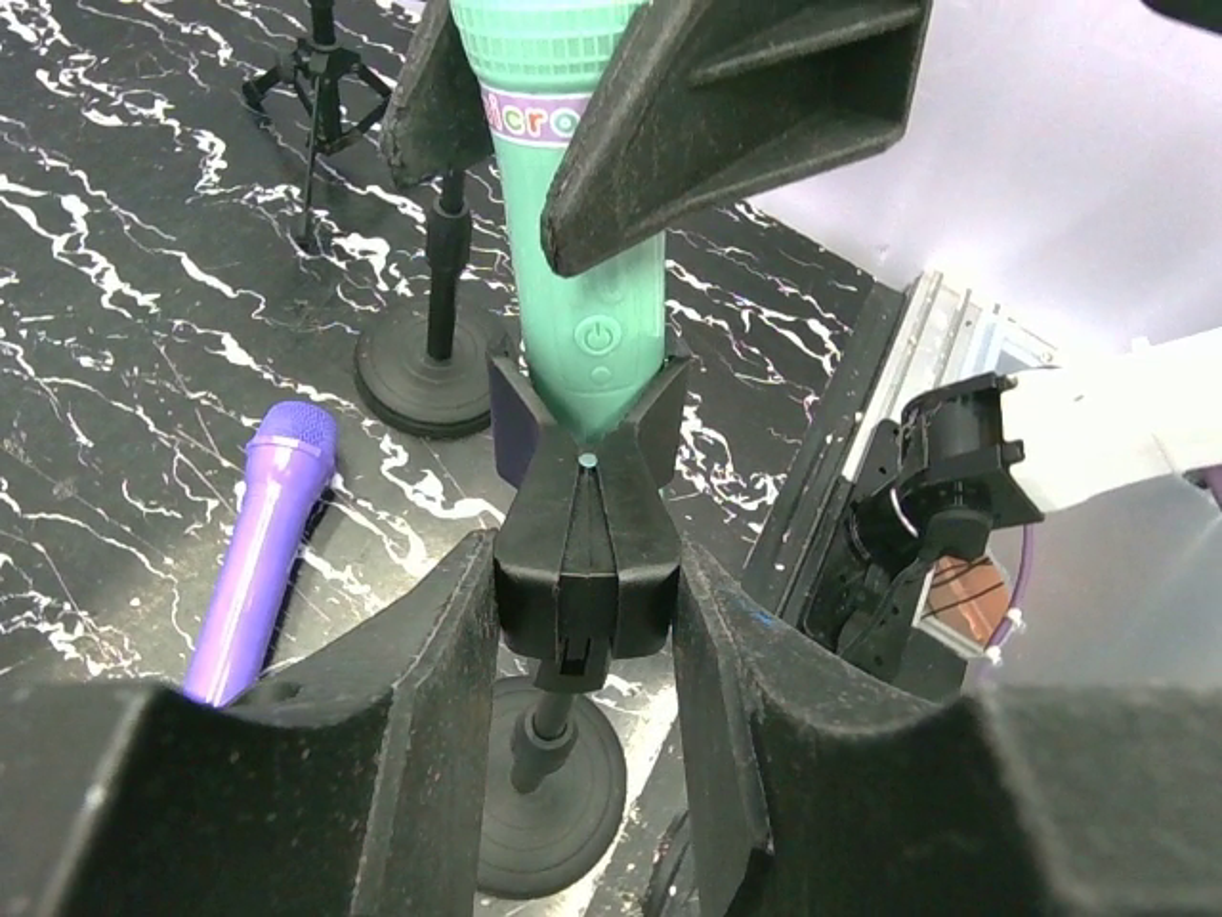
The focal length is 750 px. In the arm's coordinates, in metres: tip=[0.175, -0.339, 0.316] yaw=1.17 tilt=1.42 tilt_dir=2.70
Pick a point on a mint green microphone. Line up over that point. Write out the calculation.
Mint green microphone: pixel (537, 52)
Spot straight below the gripper: (587, 556)
Gap right in the picture ~ -0.025 m
Gap up in the picture ~ 0.061 m
Picture right, in the arm's axes = (cos(yaw), sin(yaw)) = (cos(1.17), sin(1.17)) = (0.390, 0.921)
Picture up, in the arm's axes = (-sin(yaw), cos(yaw)) = (-0.921, 0.390)
Move = gap right * picture right + gap up * picture up = -0.025 * (0.390, 0.921) + 0.061 * (-0.921, 0.390) = (-0.066, 0.001) m
Target = tip + move = (0.175, -0.339) + (-0.066, 0.001) = (0.109, -0.338) m
Length of the move = sqrt((-0.066)**2 + 0.001**2) = 0.066 m
Already lined up (within 0.02 m)? 0.066 >= 0.02, so no
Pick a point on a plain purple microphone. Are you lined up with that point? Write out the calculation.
Plain purple microphone: pixel (291, 453)
Spot straight below the gripper: (587, 556)
Gap right in the picture ~ -0.108 m
Gap up in the picture ~ 0.154 m
Picture right, in the arm's axes = (cos(yaw), sin(yaw)) = (cos(1.17), sin(1.17)) = (0.390, 0.921)
Picture up, in the arm's axes = (-sin(yaw), cos(yaw)) = (-0.921, 0.390)
Move = gap right * picture right + gap up * picture up = -0.108 * (0.390, 0.921) + 0.154 * (-0.921, 0.390) = (-0.184, -0.039) m
Target = tip + move = (0.175, -0.339) + (-0.184, -0.039) = (-0.009, -0.378) m
Length of the move = sqrt((-0.184)**2 + (-0.039)**2) = 0.188 m
Lined up (within 0.02 m)? 0.188 >= 0.02, so no
